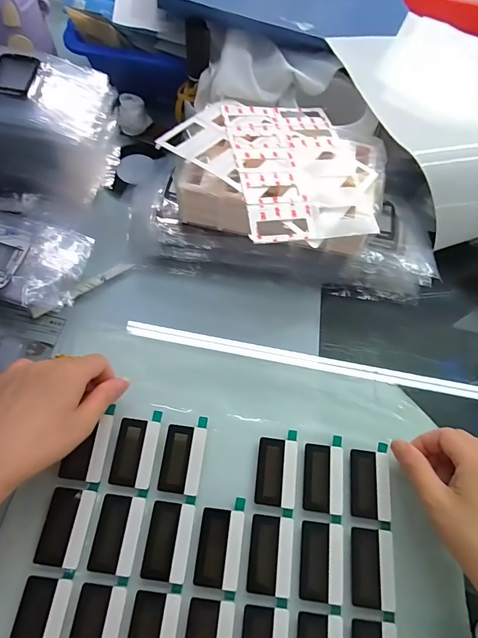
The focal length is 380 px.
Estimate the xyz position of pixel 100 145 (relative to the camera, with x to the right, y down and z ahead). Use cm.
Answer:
(-13.5, -16.8, 36.9)

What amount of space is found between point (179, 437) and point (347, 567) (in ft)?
0.555

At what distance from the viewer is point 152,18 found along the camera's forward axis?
42.2cm

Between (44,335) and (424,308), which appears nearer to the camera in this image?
(44,335)

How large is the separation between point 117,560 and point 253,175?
330 millimetres

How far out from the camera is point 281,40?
38.9 centimetres

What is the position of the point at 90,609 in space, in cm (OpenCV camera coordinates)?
(-10.9, 21.3, 27.9)

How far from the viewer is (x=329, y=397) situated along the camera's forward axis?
0.362 meters

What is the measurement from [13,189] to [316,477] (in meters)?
0.405

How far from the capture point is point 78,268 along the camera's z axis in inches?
13.80

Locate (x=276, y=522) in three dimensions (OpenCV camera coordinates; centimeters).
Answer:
(3.1, 16.7, 31.2)

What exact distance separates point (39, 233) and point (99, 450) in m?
0.208

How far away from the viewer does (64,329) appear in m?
0.377

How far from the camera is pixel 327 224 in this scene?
31.9 cm

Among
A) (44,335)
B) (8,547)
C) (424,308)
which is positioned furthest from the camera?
(424,308)

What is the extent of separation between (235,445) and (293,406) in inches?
2.58

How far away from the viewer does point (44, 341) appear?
37.1 centimetres

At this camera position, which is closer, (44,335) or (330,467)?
(330,467)

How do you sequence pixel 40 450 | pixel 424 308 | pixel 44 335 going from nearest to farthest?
pixel 40 450 → pixel 44 335 → pixel 424 308

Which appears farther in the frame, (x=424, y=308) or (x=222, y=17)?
(x=424, y=308)

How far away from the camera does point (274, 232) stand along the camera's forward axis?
313 mm

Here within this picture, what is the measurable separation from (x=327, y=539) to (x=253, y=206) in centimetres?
27.8

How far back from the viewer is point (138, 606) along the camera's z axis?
0.927ft
